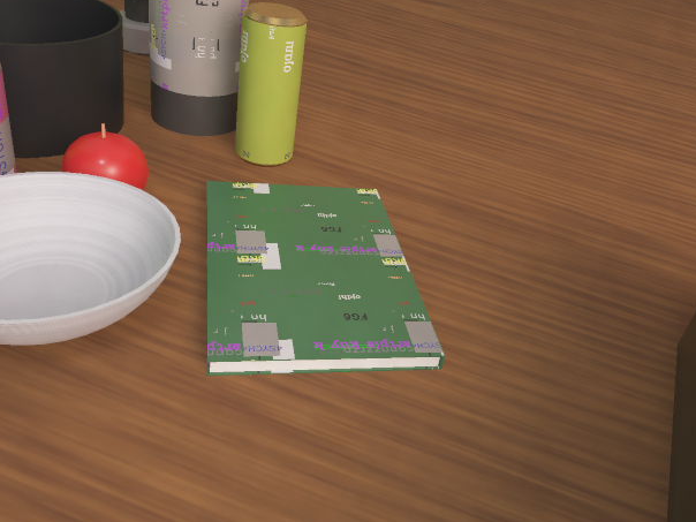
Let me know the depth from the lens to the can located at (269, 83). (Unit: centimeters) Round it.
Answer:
57 centimeters
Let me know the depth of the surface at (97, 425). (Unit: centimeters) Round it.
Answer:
35 centimeters
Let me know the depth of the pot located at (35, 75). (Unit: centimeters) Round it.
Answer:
53 centimeters
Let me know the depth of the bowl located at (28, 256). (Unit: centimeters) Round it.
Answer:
45 centimeters
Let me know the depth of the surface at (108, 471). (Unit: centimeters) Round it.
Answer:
33 centimeters
